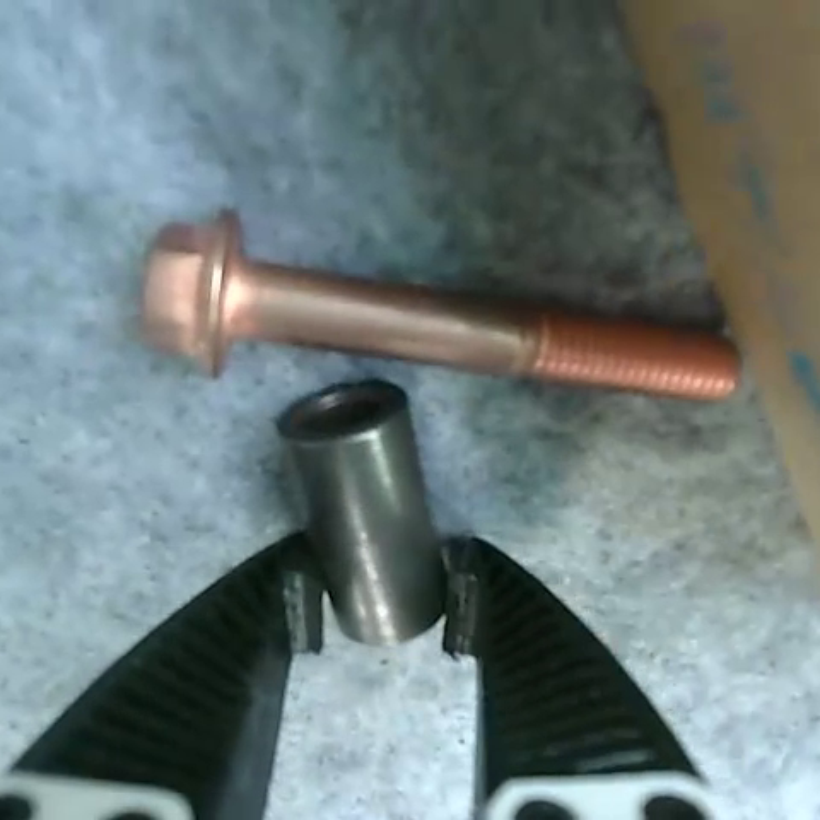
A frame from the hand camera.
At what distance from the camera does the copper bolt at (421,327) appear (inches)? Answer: 3.7 in
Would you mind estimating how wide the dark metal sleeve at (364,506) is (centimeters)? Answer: 1.7 cm
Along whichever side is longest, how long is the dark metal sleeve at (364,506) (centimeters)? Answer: 3.8 cm
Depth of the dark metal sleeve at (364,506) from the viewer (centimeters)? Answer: 9.9 cm
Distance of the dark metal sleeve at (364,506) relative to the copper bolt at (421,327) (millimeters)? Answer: 24 mm
